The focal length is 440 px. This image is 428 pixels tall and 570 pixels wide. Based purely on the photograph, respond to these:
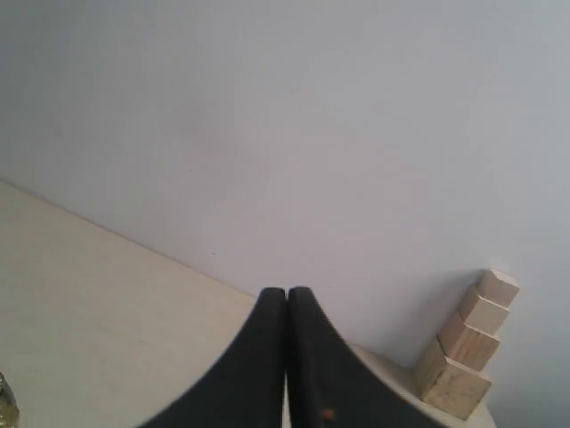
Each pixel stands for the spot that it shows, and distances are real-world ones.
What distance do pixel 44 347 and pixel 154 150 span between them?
0.333m

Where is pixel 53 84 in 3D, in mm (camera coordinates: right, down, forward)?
(-367, -178, 707)

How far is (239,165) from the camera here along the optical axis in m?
0.692

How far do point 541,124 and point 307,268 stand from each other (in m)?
0.399

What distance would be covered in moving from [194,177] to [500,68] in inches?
18.66

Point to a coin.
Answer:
[4, 404]

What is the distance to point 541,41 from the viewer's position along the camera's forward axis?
584mm

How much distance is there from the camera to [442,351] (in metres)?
0.683

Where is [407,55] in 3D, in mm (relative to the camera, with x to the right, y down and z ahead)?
(172, -195, 613)

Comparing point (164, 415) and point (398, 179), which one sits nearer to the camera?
point (164, 415)

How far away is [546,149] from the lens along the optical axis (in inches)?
24.33

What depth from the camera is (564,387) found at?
717 mm

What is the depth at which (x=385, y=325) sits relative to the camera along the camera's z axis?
0.727 meters

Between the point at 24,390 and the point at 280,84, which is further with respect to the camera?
the point at 280,84

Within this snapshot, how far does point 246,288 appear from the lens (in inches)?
29.53

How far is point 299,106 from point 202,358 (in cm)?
37.4

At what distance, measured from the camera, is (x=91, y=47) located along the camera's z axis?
0.681 metres
